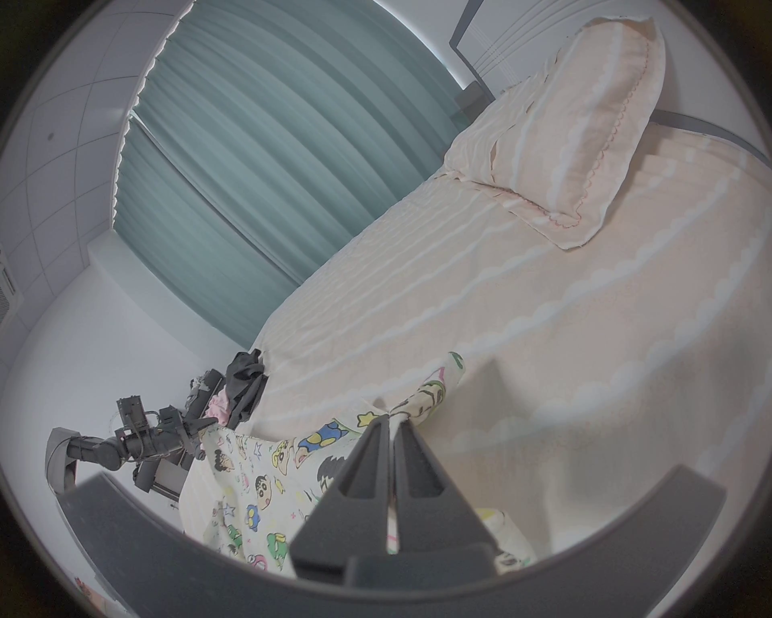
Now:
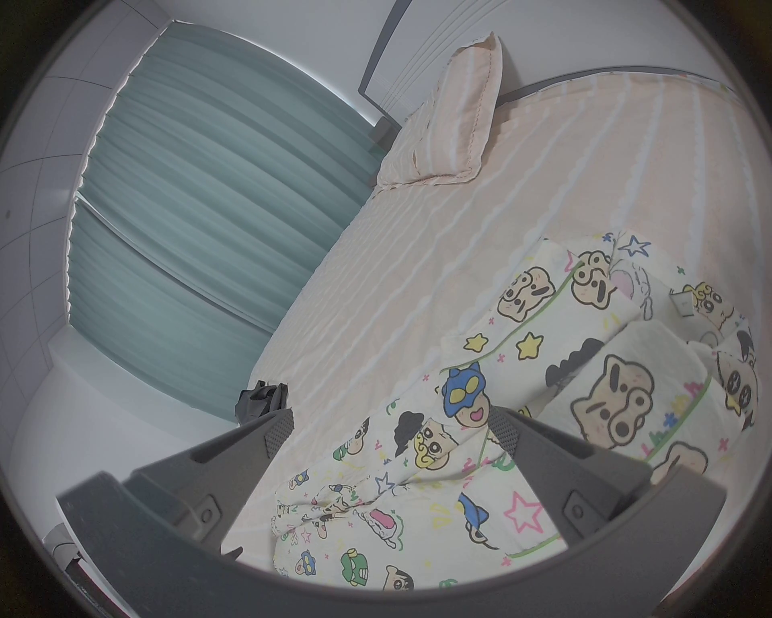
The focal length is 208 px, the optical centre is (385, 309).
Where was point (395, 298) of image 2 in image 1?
[364, 401]
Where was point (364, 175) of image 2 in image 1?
[438, 145]
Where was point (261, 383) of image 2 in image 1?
[256, 352]
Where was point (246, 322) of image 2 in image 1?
[278, 268]
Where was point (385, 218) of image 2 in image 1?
[431, 223]
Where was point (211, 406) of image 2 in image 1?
[231, 332]
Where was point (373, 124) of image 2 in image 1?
[462, 87]
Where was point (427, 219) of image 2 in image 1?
[470, 281]
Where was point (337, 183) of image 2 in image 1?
[404, 146]
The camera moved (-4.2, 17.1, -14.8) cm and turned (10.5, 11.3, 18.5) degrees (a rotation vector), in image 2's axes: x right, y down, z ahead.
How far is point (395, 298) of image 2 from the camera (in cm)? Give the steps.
Match in image 1: (364, 401)
Lens distortion: small
Corrected for the turn = (364, 401) rotated by (-10.5, -11.3, -18.5) degrees = (359, 463)
Disparity in y = 463 - 298 = 165 px
Pixels from centre = 463 - 309 = 154 px
Depth = (focal length * move down - pixels from centre * move ahead) / disparity = (208 * 17.1 - 154 * (-14.8)) / 165 = (3556.8 - (-2279.2)) / 165 = 5836 / 165 = 35.4 cm
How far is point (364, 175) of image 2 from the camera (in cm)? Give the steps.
Match in image 1: (438, 145)
Lens distortion: too large to triangulate
Depth: about 131.7 cm
